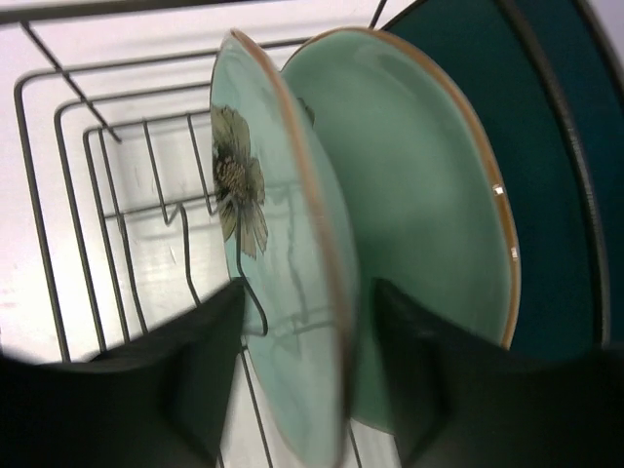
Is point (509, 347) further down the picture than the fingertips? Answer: yes
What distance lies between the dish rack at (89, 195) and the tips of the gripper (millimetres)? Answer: approx. 205 millimeters
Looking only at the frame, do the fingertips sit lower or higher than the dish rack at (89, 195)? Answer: lower
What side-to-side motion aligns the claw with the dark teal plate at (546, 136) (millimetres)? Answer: right 80 millimeters
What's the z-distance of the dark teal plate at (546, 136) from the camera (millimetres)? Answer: approx. 129 millimeters
